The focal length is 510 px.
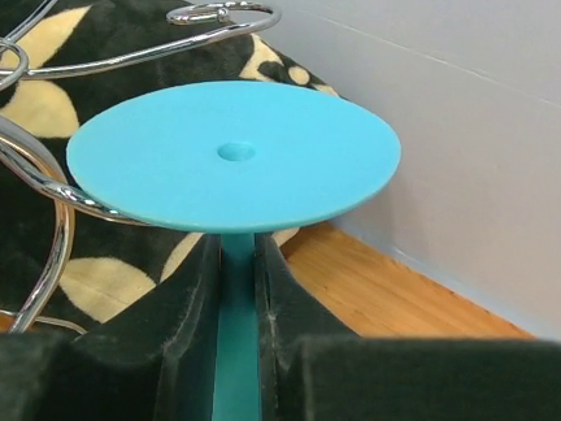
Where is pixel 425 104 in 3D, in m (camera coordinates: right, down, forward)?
(0.148, -0.109, 0.519)

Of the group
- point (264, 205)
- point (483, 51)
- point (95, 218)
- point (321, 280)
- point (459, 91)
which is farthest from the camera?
point (321, 280)

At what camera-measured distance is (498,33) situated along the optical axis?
1.477 feet

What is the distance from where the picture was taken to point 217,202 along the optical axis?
0.319 ft

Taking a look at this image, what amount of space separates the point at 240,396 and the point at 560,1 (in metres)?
0.435

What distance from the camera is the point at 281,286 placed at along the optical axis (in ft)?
0.344

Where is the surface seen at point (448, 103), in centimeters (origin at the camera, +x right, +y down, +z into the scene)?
(16.7, -10.7, 50.4)

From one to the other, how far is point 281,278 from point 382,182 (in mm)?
30

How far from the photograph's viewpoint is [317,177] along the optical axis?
105 millimetres

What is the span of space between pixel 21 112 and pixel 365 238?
0.416m

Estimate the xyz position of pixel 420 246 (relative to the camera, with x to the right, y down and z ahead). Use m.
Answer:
(0.163, 0.041, 0.602)

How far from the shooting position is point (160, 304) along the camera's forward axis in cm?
9.4

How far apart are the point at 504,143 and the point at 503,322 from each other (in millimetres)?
202

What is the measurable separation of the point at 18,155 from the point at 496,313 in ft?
1.742

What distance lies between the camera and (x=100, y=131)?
0.116 m

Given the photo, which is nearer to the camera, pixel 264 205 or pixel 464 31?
pixel 264 205

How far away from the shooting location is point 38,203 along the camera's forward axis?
0.337m

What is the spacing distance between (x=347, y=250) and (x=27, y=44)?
1.327 ft

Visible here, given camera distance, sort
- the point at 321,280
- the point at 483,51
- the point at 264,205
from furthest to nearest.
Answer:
the point at 321,280 → the point at 483,51 → the point at 264,205

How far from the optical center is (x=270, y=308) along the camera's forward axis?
9.3 centimetres

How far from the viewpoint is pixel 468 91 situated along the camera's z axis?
488 mm

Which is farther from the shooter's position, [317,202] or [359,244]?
[359,244]
